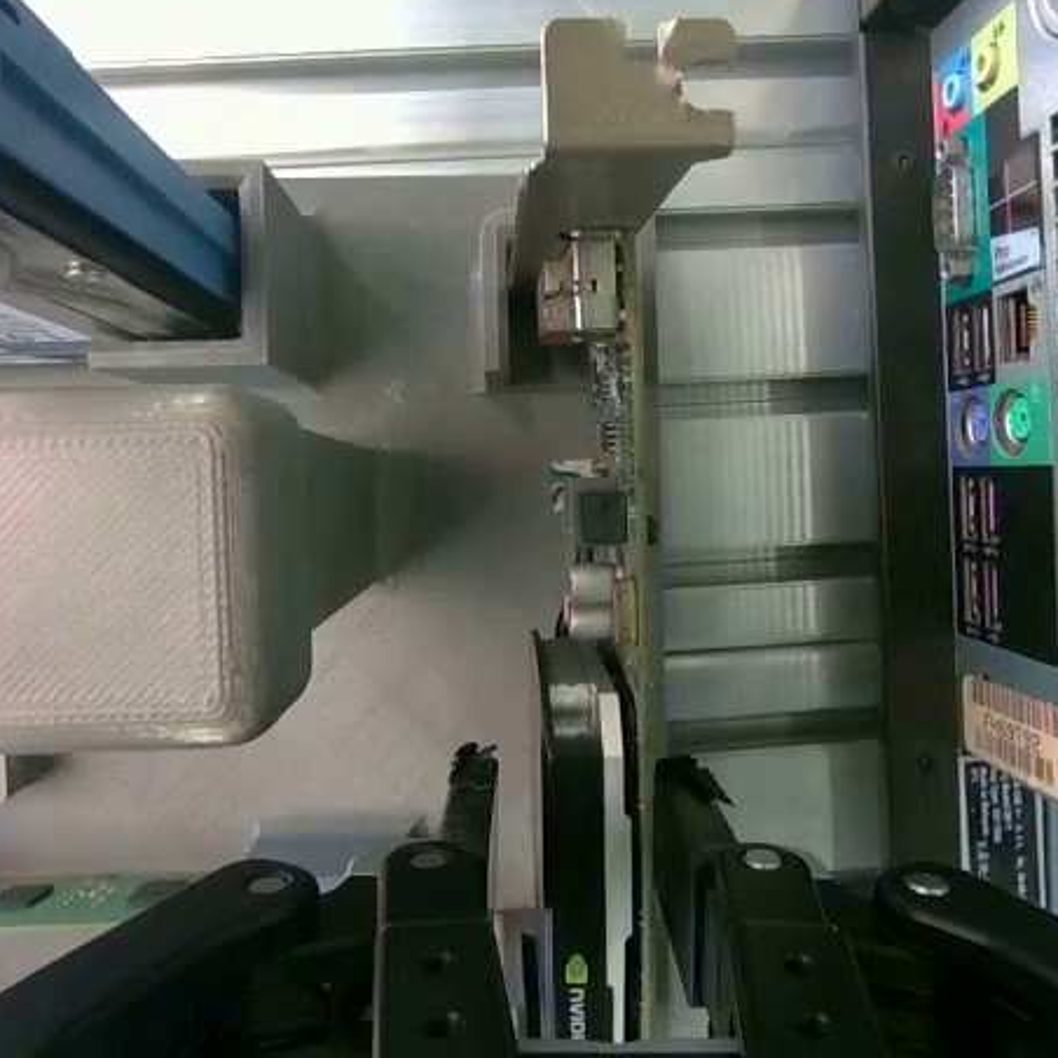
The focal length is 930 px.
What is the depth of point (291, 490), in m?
0.080
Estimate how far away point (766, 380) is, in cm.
21.8
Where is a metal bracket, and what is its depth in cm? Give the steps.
Pixel: (626, 134)
Edge pixels: (546, 151), (726, 155)
Apparent size = √((726 - 546)² + (155 - 151)²) = 180 px
Physical size ≈ 1.9 cm
Distance from the camera = focal length × physical size / apparent size = 930 × 1.9 / 180 = 9.8 cm
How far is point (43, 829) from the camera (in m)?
0.209
